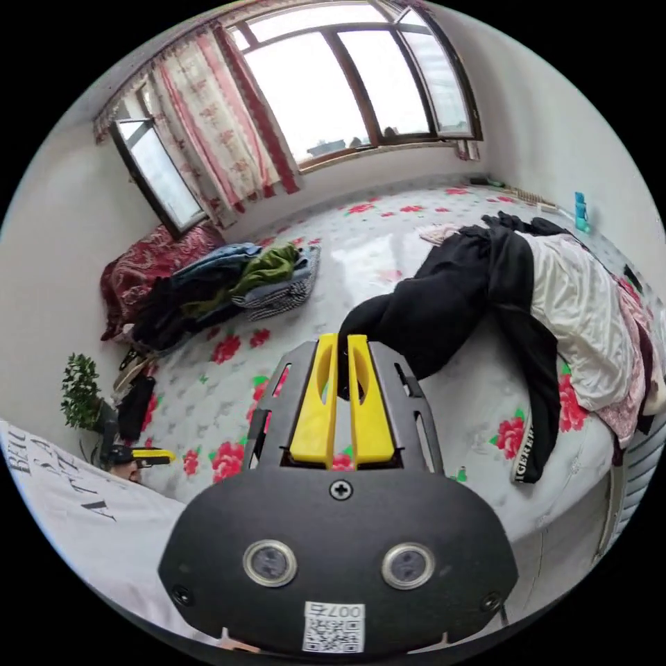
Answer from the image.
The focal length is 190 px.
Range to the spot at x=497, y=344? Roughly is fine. 30 cm or so.
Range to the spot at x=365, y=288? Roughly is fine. 51 cm or so.
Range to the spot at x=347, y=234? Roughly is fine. 79 cm or so.
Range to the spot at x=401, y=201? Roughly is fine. 91 cm or so.
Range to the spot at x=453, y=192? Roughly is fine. 86 cm or so.
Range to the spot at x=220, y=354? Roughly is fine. 56 cm or so.
